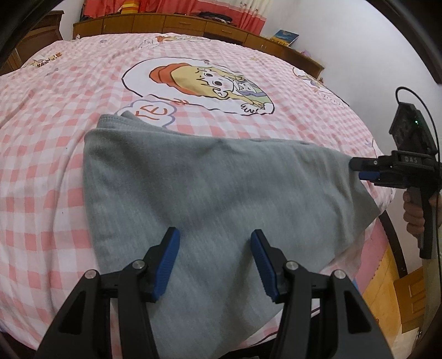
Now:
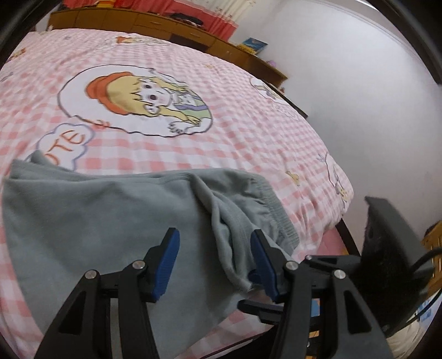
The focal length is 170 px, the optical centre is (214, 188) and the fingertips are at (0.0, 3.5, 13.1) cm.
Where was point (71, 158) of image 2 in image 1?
[160, 124]
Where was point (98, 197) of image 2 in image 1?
[207, 151]
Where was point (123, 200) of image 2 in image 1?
[230, 154]
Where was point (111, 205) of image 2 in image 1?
[219, 158]
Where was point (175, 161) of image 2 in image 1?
[257, 133]
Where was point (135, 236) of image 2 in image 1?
[244, 187]
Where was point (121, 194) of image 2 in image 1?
[228, 149]
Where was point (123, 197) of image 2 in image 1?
[230, 152]
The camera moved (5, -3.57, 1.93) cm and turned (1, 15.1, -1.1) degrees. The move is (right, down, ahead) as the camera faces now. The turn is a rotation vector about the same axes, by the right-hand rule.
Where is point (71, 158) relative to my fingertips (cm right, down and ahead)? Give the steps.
In image 1: (160, 124)
Lens distortion: noticeable, but triangulation still works here
Without the rotation = (160, 124) rotated by (-1, -15.1, 1.1) degrees = (107, 118)
Disparity in y = 118 − 158 = -40 px
Pixels from centre = 118 − 188 = -70 px
Depth = (focal length × move down − pixels from centre × move ahead) ÷ disparity = (170 × (-3.57) − (-70) × 1.93) ÷ (-40) = (-606.9 − (-135.1)) ÷ (-40) = -471.8 ÷ (-40) = 11.8 cm
Right of the camera ≈ -13.8 cm
Down from the camera ≈ -2.9 cm
From the fingertips = (right, down, depth) − fingertips = (-13.8, -2.9, 11.8) − (0.0, 3.5, 13.1) = (-13.8, -6.4, -1.3) cm
Between the fingers? no
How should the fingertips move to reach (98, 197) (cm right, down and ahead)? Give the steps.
In image 1: (207, 151)
Lens distortion: too large to triangulate
Depth by eye ≈ 11.2 cm
Right of the camera ≈ -9.3 cm
Down from the camera ≈ 0.7 cm
From the fingertips = (right, down, depth) − fingertips = (-9.3, 0.7, 11.2) − (0.0, 3.5, 13.1) = (-9.3, -2.8, -1.9) cm
Between the fingers? no
